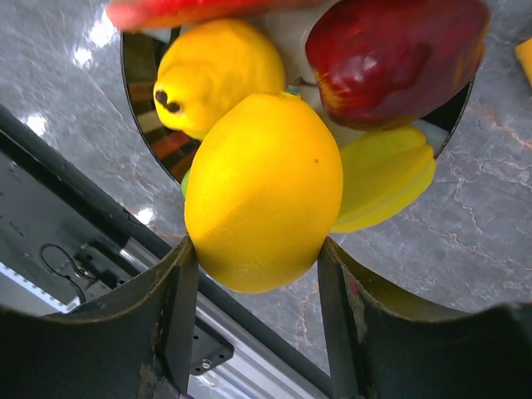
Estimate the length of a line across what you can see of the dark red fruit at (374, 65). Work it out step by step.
Actual size ≈ 8.1 cm
Edges: (310, 65), (478, 65)
Size in pixels = 478 - 310 = 168 px
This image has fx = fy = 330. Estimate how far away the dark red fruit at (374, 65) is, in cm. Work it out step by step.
Depth = focal length × actual size / size in pixels = 330 × 8.1 / 168 = 15.9 cm
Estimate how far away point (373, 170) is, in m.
0.189
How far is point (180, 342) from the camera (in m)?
0.105
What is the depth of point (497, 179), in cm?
25.7
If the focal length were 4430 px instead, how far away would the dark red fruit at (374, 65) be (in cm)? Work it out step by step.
Depth = focal length × actual size / size in pixels = 4430 × 8.1 / 168 = 213.6 cm
